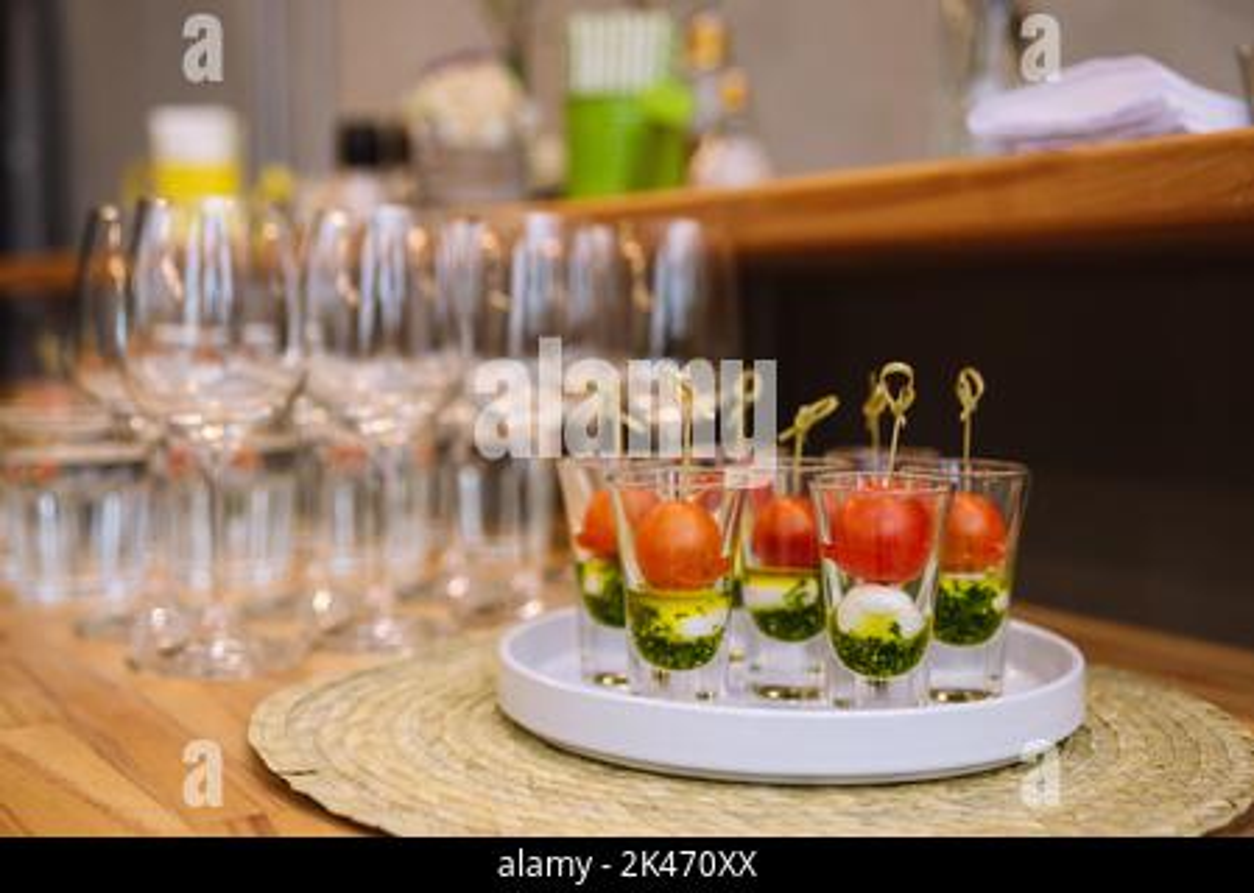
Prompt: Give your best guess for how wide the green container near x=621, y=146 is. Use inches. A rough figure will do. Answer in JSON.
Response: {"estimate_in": 3}

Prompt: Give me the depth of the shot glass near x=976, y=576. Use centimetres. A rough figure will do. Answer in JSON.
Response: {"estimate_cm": 90}

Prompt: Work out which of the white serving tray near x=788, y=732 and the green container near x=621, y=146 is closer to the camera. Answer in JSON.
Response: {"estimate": "white serving tray"}

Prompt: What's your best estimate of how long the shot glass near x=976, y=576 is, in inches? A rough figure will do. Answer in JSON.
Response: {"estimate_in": 4}

